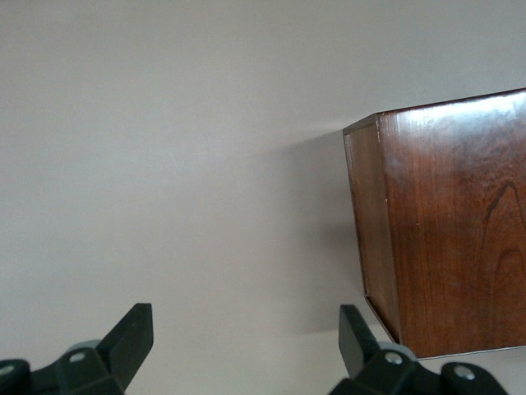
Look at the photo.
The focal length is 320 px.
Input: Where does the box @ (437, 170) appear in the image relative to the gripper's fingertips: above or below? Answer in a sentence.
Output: In the image, the box @ (437, 170) is above the gripper's fingertips.
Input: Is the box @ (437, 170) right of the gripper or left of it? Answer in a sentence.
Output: The answer is right.
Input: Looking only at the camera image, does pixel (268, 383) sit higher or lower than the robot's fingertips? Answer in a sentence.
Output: In the camera image, pixel (268, 383) appears lower than the robot's fingertips.
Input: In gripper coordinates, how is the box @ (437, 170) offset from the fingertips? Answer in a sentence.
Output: It's 231 millimetres right, 79 millimetres up and 252 millimetres forward.
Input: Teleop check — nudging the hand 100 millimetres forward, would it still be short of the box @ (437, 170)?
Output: Yes
